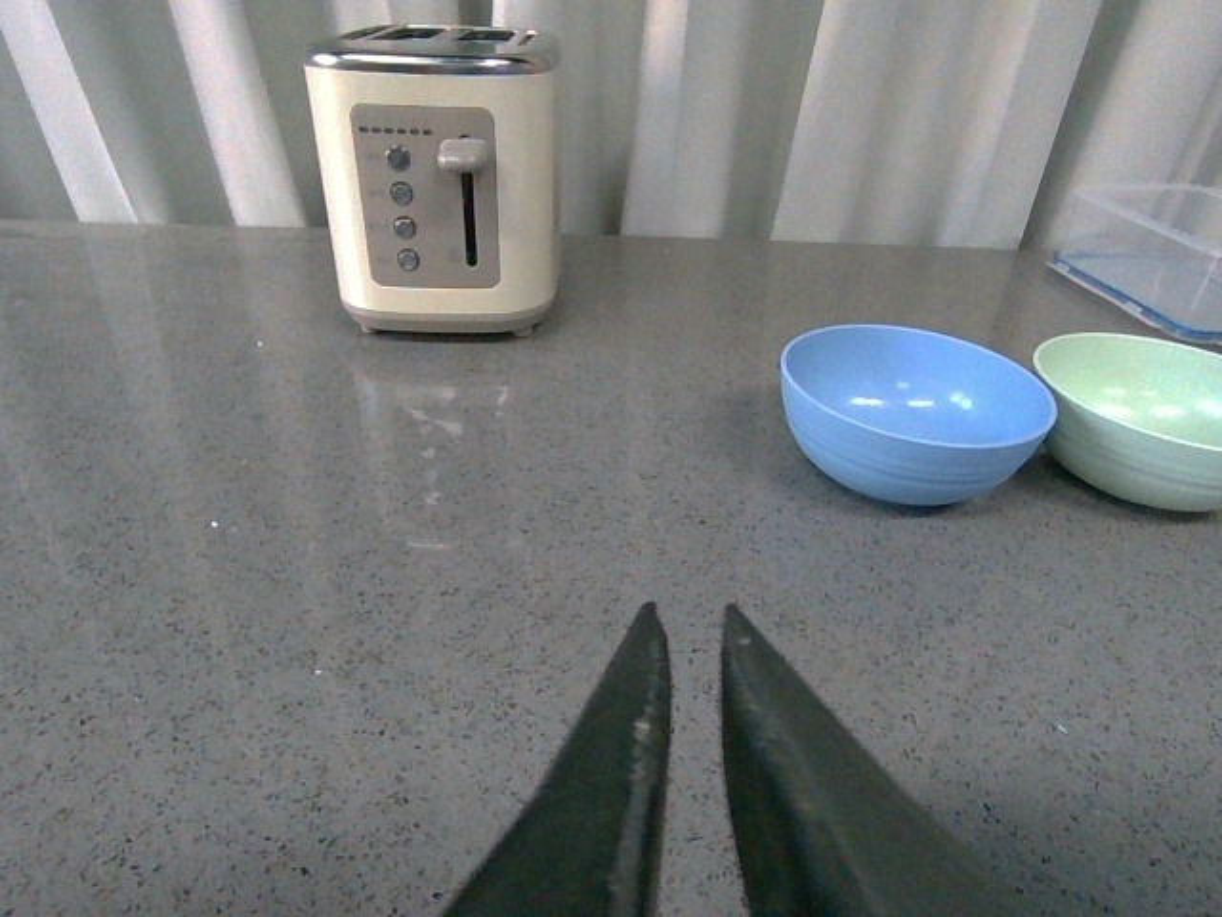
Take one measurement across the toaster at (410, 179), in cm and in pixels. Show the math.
Real span ≈ 14.7 cm
Opposite edges: (323, 179), (558, 179)
Apparent span = 558 − 323 = 235 px
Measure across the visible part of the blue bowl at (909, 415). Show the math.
Real span ≈ 11.9 cm
Opposite edges: (783, 398), (1044, 435)
Apparent span = √((1044 − 783)² + (435 − 398)²) = 264 px
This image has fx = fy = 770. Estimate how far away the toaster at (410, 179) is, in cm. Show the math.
Distance from the camera = focal length × real span ÷ apparent span = 770 × 14.7 ÷ 235 = 48.2 cm
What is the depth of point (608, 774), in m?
0.069
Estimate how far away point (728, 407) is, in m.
0.475
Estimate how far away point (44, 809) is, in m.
0.234
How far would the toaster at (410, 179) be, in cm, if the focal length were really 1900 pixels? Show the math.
Distance from the camera = focal length × real span ÷ apparent span = 1900 × 14.7 ÷ 235 = 118.9 cm
